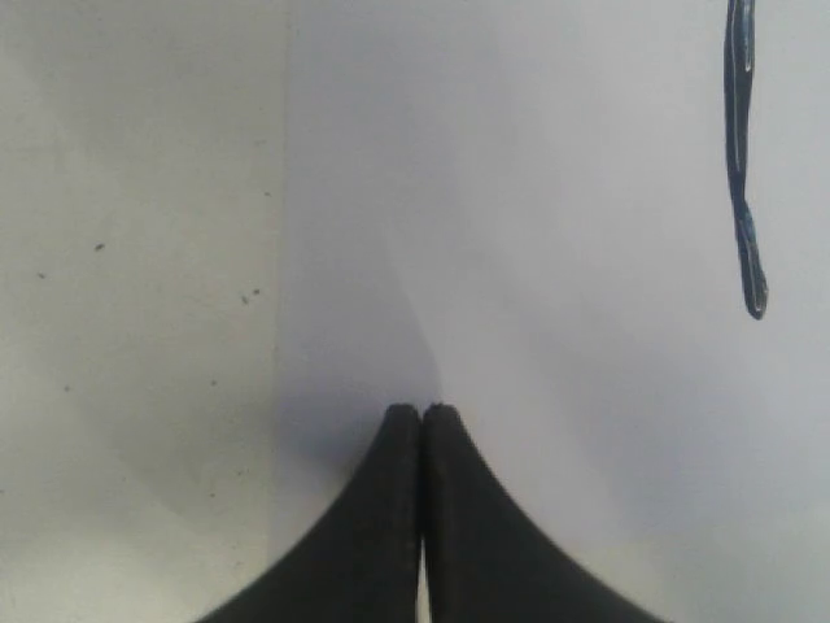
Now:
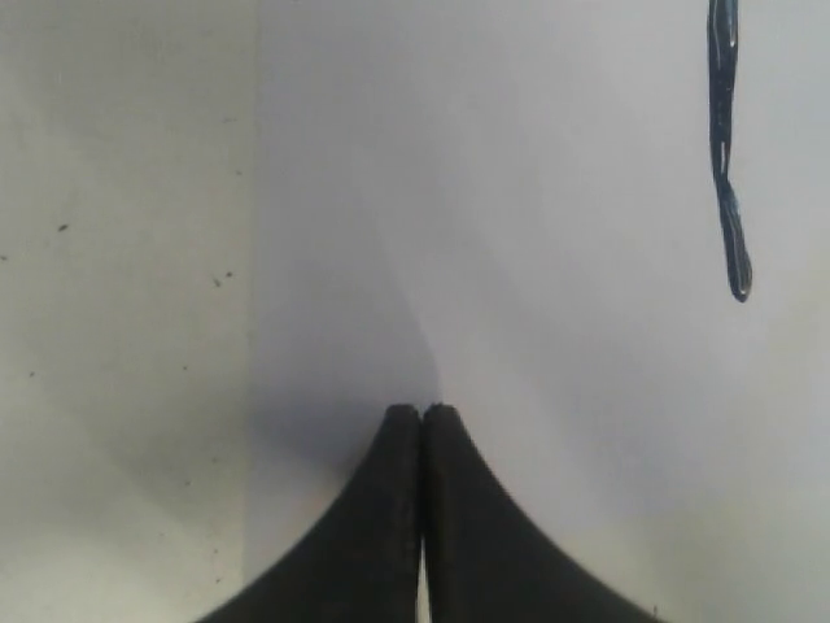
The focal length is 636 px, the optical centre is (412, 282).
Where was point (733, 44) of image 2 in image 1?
[748, 70]
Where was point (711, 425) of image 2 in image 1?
[723, 440]
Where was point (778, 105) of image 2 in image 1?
[794, 125]
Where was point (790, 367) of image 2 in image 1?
[802, 384]
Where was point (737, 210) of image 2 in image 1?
[752, 229]
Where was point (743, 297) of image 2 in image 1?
[759, 315]
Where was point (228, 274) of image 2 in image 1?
[256, 291]
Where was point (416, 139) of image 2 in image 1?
[438, 160]
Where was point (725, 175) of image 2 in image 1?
[742, 195]
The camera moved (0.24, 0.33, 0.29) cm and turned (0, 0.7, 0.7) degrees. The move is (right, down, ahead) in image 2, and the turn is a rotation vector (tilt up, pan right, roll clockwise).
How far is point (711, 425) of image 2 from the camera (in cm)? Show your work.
In image 1: (723, 440)
Lens distortion: small
Without the rotation = (723, 440) rotated by (0, -0.7, -0.7) degrees = (715, 435)
Disparity in y = 435 - 425 = 10 px
Pixels from centre = 435 - 282 = 153 px
Depth = (focal length · move down - pixels from centre · move ahead) / disparity = (636 · 0.33 - 153 · 0.29) / 10 = (209.88 - 44.37) / 10 = 165.51 / 10 = 16.6 cm
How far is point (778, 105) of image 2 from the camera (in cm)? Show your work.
In image 1: (794, 125)
Lens distortion: small
Without the rotation = (794, 125) rotated by (0, -0.7, -0.7) degrees = (782, 122)
Disparity in y = 122 - 105 = 17 px
Pixels from centre = 122 - 282 = -160 px
Depth = (focal length · move down - pixels from centre · move ahead) / disparity = (636 · 0.33 - (-160) · 0.29) / 17 = (209.88 - (-46.4)) / 17 = 256.28 / 17 = 15.1 cm
